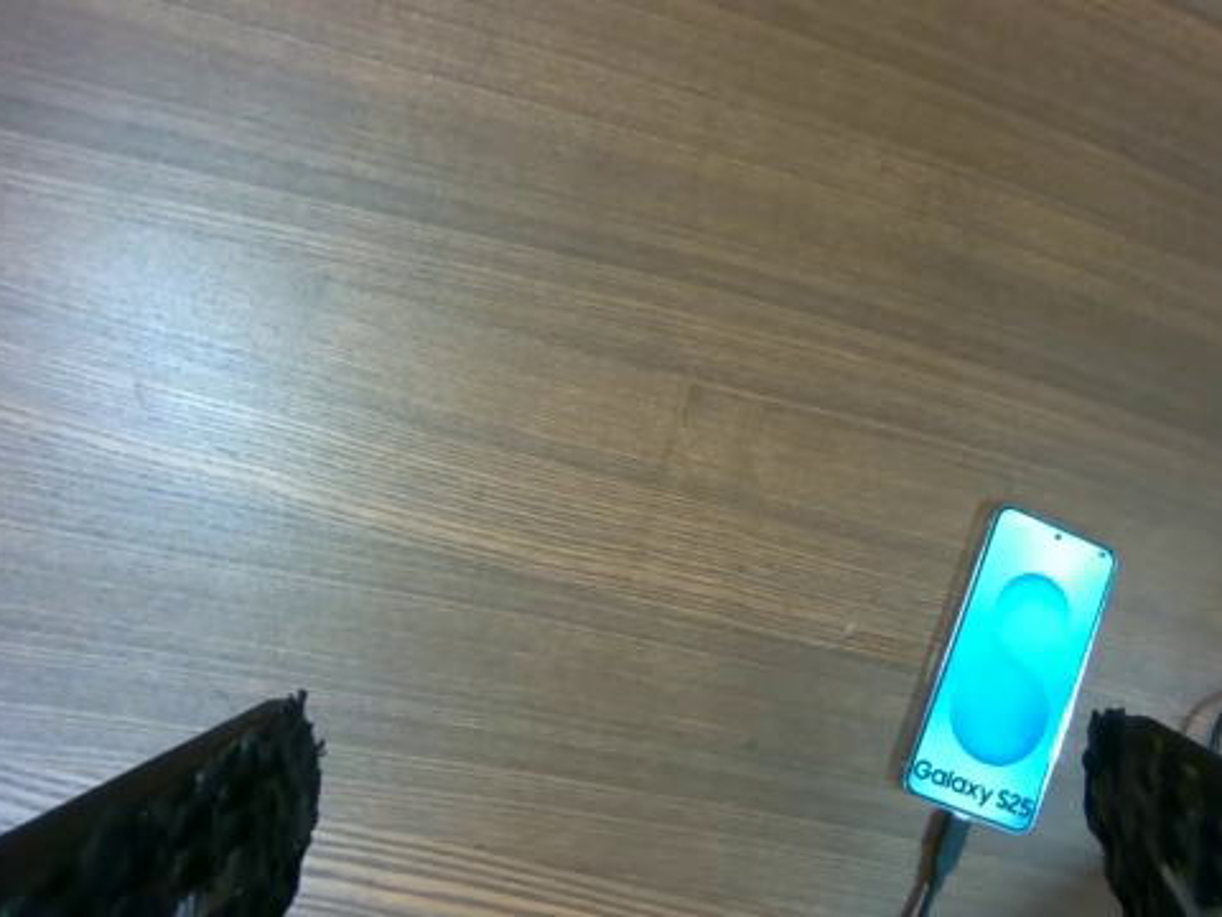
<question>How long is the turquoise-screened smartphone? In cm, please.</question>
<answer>approx. 14.5 cm</answer>
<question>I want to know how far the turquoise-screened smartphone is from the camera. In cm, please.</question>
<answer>approx. 40.7 cm</answer>
